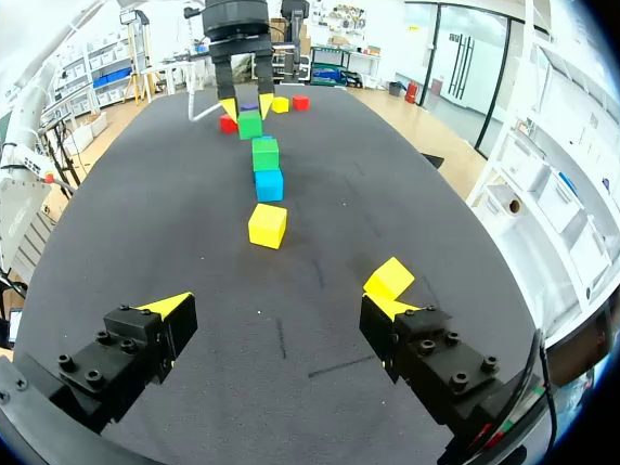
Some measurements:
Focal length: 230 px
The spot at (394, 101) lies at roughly 140.1 inches from the camera.
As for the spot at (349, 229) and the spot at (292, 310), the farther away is the spot at (349, 229).
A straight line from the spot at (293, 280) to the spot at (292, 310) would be 1.2 inches long.
